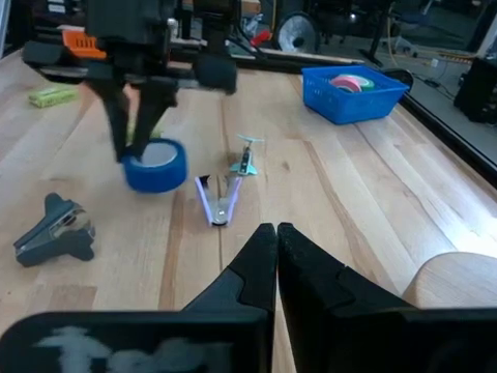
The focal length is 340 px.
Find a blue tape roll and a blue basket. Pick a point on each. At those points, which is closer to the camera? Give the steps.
Blue tape roll: pixel (156, 175), depth ≈ 27.9 cm
Blue basket: pixel (346, 108), depth ≈ 50.8 cm
Comparison: 27.9 < 50.8
Closer to the camera: blue tape roll
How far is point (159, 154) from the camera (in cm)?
29.8
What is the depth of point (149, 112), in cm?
28.3
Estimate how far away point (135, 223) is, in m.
0.29
